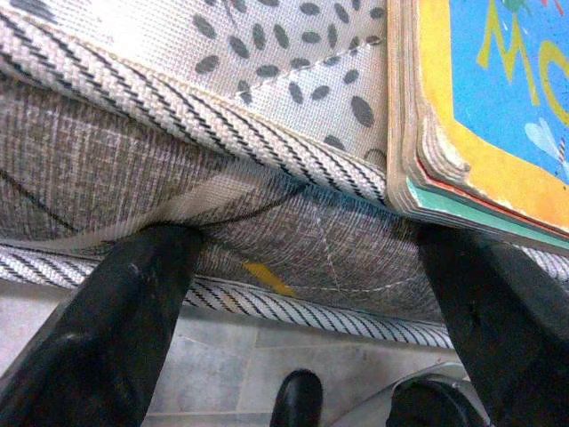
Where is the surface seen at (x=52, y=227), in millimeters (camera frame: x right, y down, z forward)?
(-53, 3, 81)

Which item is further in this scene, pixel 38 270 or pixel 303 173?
pixel 38 270

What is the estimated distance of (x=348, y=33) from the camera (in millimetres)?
89

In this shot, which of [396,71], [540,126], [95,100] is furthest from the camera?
[540,126]

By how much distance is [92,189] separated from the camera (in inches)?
2.91

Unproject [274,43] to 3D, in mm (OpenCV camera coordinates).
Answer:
(-3, -39, 82)

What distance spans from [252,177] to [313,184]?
0.044 feet

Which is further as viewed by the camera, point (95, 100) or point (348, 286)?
point (348, 286)

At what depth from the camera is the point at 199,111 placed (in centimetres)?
6.2

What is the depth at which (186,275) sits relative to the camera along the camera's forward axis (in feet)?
0.29

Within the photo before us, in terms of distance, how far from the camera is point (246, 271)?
0.11 metres

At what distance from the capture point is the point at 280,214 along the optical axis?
0.09m

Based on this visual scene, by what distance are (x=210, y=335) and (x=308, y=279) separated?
18.94 inches

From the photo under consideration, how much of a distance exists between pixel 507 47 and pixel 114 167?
11.5 centimetres

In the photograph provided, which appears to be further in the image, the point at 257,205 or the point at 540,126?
the point at 540,126

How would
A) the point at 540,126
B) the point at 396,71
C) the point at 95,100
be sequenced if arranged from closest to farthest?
the point at 95,100 → the point at 396,71 → the point at 540,126

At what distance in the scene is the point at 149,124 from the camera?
0.06m

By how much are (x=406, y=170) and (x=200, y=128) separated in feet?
0.13

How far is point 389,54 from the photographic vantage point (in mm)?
87

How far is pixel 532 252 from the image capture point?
10.4 centimetres

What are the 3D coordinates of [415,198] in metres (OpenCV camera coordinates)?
(0.026, -0.003, 0.073)

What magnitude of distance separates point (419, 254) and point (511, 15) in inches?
3.26

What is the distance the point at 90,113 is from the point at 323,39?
0.06 meters
